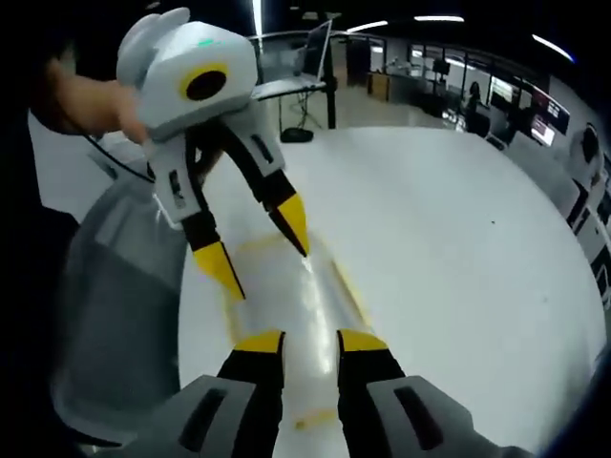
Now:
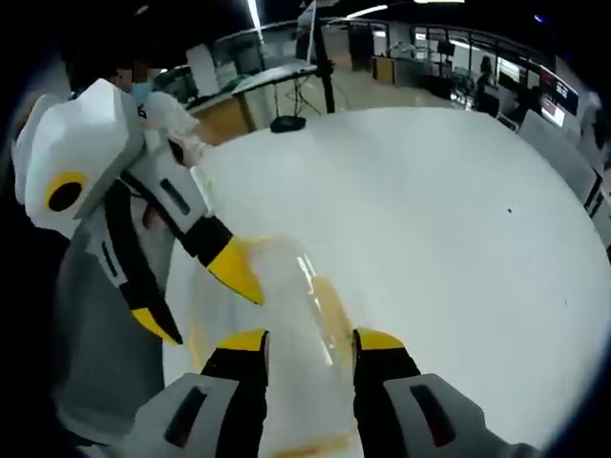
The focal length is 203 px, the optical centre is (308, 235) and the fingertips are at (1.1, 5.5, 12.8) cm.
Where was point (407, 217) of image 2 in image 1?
[406, 224]
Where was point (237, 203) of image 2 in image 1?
[254, 206]
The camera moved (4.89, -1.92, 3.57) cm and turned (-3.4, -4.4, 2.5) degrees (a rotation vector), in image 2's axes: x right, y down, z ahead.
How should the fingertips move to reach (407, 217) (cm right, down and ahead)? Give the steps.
Match in image 1: (406, 224)
Lens distortion: too large to triangulate
Depth by eye ≈ 25.6 cm
Right of the camera ≈ 13.6 cm
Down from the camera ≈ -2.5 cm
Offset = (right, down, depth) - fingertips = (13.6, -2.5, 25.6) - (1.1, 5.5, 12.8) = (12.5, -8.0, 12.8) cm
If I closed now, would that point be between the fingertips? no
